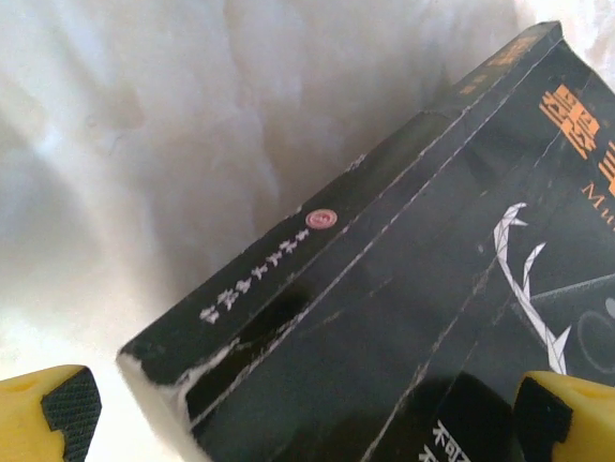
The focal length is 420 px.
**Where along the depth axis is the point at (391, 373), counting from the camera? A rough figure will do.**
Looks like 9 centimeters.

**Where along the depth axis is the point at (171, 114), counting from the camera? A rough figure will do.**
Looks like 13 centimeters.

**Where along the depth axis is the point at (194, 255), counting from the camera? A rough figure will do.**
Looks like 14 centimeters.

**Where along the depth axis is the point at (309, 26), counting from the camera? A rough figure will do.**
Looks like 15 centimeters.

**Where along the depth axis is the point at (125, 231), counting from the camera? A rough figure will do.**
Looks like 13 centimeters.

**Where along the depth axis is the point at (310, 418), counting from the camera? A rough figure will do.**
Looks like 8 centimeters.

